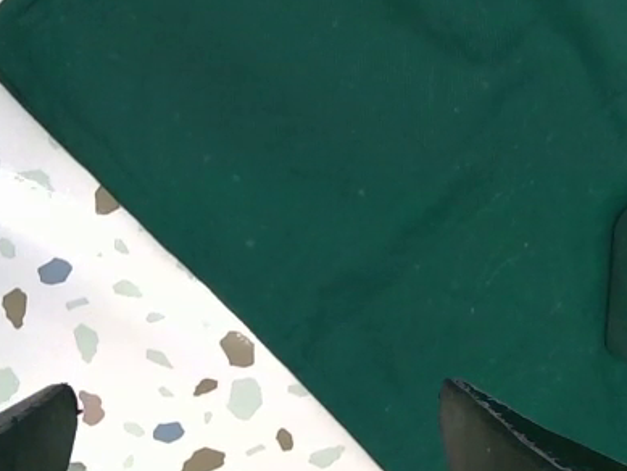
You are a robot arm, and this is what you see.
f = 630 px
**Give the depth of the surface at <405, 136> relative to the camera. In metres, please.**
0.307m.

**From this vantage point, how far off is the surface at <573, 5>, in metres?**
0.309m.

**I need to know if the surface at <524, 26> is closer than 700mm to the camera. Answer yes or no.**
Yes.

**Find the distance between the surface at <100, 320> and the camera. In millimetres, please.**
300mm.

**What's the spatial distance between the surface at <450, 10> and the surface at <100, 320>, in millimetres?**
220mm.

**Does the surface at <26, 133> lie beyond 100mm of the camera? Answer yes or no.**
Yes.

